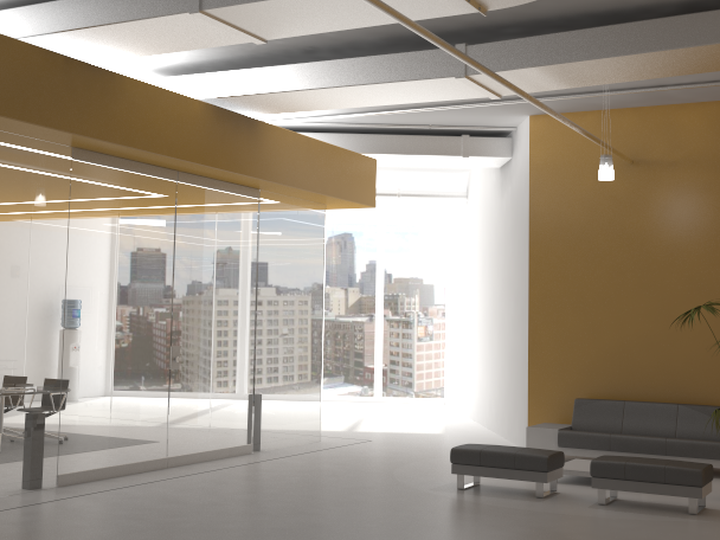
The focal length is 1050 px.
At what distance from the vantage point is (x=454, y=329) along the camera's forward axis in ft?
69.3

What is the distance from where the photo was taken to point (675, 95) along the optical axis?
1296cm

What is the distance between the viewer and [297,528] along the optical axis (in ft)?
27.4

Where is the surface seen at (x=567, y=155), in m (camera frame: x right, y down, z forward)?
(2.76, -1.52, 14.06)

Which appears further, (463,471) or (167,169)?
(167,169)

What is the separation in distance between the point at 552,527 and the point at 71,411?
464cm

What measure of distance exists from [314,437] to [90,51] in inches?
263

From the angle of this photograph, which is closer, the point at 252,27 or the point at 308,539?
the point at 308,539

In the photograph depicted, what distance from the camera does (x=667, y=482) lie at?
31.8ft

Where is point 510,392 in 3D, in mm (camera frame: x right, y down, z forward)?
(2158, 1751, 15272)

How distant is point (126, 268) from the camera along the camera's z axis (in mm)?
10877

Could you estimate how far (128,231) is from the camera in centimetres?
1091

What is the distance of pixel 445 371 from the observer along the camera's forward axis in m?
22.2

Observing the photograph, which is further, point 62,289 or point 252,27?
point 62,289

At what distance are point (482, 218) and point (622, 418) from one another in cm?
566

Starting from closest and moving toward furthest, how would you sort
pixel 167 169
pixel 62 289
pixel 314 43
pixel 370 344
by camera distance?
pixel 62 289
pixel 314 43
pixel 167 169
pixel 370 344

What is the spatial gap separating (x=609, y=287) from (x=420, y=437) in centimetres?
366

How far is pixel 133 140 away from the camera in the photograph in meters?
10.2

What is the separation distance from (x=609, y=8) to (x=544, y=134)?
4762 mm

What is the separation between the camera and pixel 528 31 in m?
10.2

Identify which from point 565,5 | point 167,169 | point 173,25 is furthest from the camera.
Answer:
point 167,169

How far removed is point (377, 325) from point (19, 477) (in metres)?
13.1

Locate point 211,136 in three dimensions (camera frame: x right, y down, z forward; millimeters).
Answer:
(-1627, -1459, 11386)
